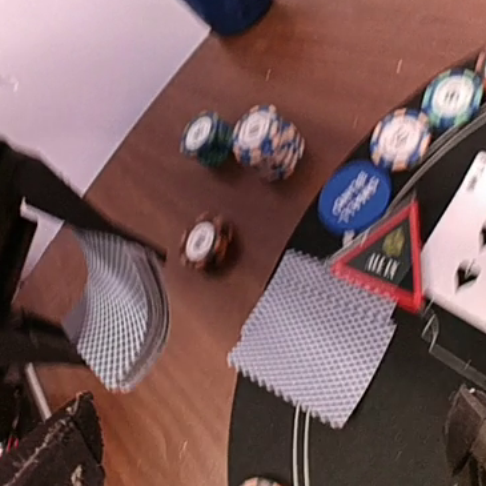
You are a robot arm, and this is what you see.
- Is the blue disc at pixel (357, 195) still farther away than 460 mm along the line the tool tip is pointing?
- no
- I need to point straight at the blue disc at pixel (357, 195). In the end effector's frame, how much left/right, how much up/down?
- 52 mm to the right and 31 mm down
